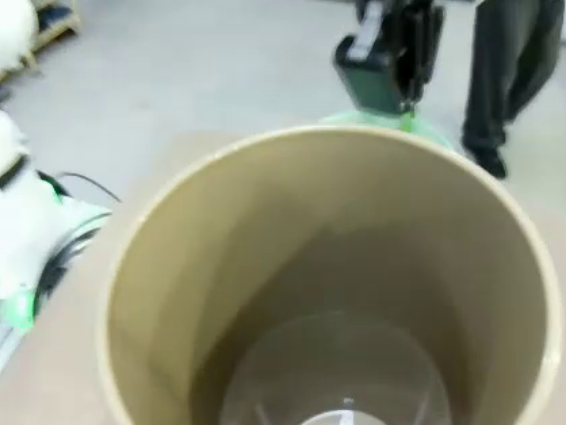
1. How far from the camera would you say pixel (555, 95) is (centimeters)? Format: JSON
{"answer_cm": 240.1}
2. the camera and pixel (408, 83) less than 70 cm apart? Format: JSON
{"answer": true}
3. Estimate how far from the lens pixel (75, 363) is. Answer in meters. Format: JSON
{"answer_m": 0.418}
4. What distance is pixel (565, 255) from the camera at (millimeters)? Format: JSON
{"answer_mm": 503}
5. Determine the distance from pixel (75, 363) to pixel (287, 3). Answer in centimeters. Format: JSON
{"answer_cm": 318.9}
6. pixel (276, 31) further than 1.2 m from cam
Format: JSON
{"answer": true}
